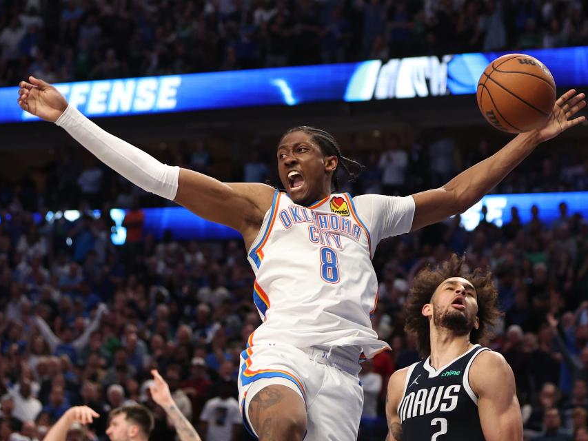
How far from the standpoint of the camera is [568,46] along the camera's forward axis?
15.7 metres

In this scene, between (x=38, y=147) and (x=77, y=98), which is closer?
(x=77, y=98)

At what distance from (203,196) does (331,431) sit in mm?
1178

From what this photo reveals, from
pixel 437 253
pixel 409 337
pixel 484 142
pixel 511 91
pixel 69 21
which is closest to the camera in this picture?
pixel 511 91

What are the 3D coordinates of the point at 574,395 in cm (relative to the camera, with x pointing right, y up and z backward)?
(295, -184, -1000)

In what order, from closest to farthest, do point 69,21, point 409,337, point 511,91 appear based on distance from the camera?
point 511,91, point 409,337, point 69,21

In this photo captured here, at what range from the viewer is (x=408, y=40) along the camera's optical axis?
16.7 metres

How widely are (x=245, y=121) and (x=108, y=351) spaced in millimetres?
6972

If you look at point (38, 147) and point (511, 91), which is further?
point (38, 147)

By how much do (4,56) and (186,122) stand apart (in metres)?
4.15

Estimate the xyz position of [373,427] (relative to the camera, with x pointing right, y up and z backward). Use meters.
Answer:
(0.86, -2.25, -10.35)

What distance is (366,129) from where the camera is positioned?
20487 millimetres

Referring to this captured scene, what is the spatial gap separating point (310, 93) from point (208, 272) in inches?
172

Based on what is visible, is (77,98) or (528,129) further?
(77,98)

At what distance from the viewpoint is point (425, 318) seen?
5259 mm

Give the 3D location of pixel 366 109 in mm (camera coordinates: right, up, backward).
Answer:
(1330, 2046, -17487)

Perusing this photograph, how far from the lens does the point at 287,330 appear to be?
4.09 metres

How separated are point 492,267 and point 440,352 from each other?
8312 mm

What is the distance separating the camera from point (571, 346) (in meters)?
10.9

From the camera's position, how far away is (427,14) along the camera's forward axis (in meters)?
16.7

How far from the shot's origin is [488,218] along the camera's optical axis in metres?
15.4

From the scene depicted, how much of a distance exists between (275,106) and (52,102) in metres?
14.0

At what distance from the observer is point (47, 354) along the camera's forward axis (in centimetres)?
1336
